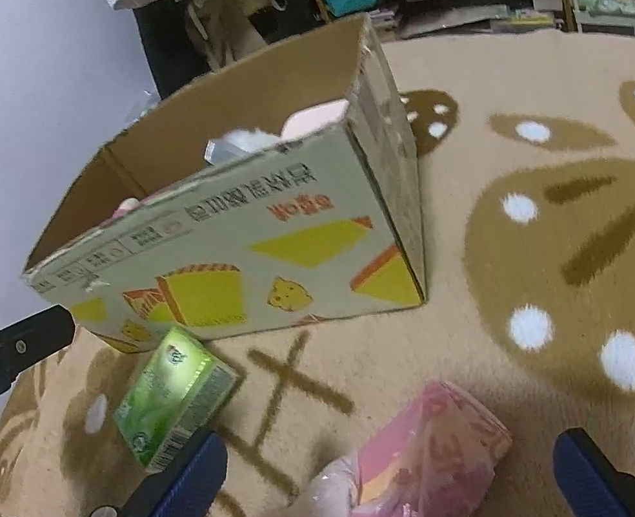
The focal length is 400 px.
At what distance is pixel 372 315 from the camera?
0.677 feet

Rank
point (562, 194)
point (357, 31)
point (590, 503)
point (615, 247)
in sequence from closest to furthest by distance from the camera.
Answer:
point (590, 503) → point (615, 247) → point (562, 194) → point (357, 31)

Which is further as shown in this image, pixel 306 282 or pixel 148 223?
pixel 306 282

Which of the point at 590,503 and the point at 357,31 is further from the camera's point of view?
the point at 357,31

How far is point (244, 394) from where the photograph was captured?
212mm

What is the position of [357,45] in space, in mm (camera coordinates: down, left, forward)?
(-137, -19, 228)

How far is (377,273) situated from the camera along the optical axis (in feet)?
0.592

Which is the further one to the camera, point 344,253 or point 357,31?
point 357,31

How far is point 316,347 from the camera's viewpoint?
0.210 meters

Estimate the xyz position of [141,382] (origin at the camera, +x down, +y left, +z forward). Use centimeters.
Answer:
(6.9, 10.8, 21.4)

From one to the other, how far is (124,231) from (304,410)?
0.123m

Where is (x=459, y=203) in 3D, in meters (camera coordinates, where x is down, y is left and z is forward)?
(-0.035, -0.083, 0.227)

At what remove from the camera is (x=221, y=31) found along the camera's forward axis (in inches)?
40.90

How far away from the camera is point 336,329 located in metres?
0.211

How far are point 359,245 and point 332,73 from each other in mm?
141

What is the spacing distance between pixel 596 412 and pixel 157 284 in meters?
0.219

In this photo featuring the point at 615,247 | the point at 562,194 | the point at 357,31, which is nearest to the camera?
the point at 615,247

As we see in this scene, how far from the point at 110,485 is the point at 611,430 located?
288mm

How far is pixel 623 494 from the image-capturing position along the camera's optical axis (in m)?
0.054

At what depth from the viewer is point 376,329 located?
0.200 meters

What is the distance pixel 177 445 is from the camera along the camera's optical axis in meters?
0.191

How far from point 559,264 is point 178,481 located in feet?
0.608

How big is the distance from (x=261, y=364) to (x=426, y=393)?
10.4 cm
